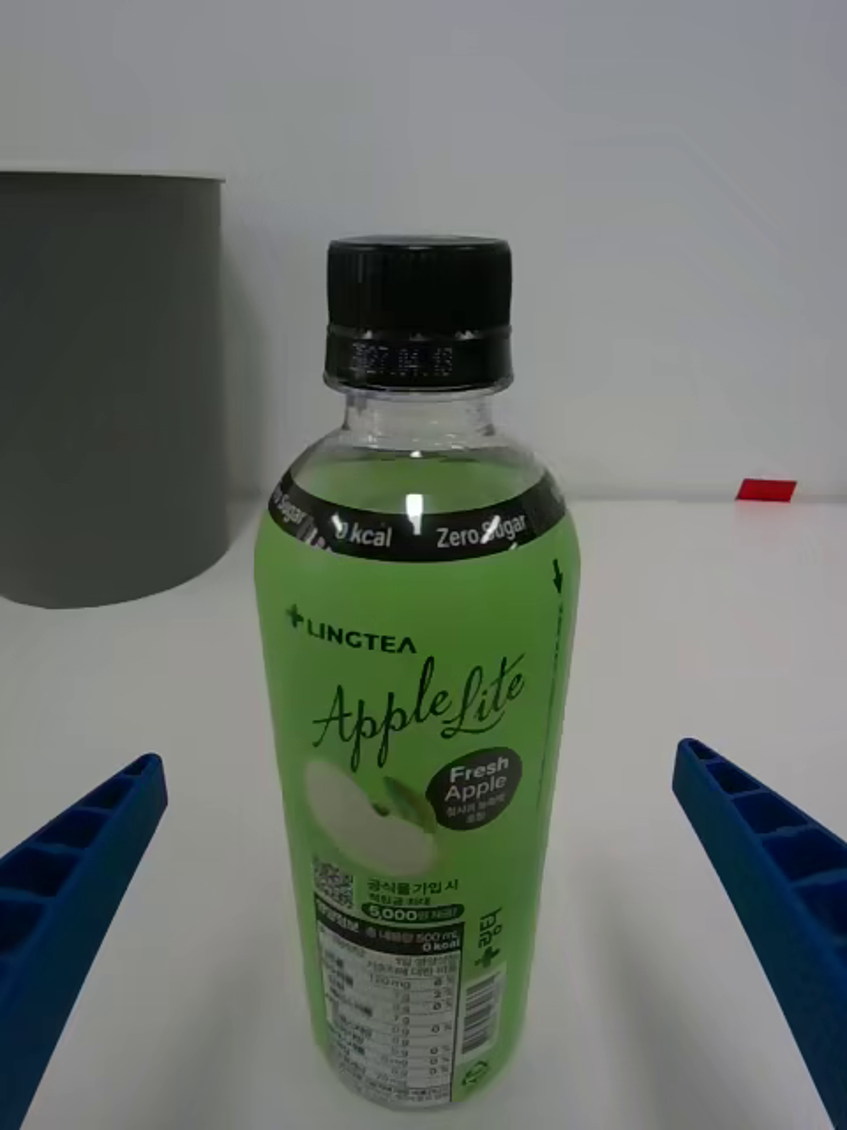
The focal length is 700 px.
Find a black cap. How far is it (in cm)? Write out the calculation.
Pixel: (387, 311)
Opposite edges: (330, 314), (509, 314)
Size in pixels = 509 − 330 = 179 px
Real size ≈ 2.7 cm
Distance = focal length × real size ÷ size in pixels = 700 × 2.7 ÷ 179 = 10.6 cm
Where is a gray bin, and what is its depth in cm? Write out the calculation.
Pixel: (113, 375)
Opposite edges: (113, 175), (113, 601)
Size in pixels = 601 − 175 = 426 px
Real size ≈ 22.2 cm
Distance = focal length × real size ÷ size in pixels = 700 × 22.2 ÷ 426 = 36.5 cm
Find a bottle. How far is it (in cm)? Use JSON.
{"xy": [419, 602], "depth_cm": 10.5}
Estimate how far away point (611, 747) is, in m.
0.300
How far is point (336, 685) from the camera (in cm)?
11.3
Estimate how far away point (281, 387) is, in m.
0.518
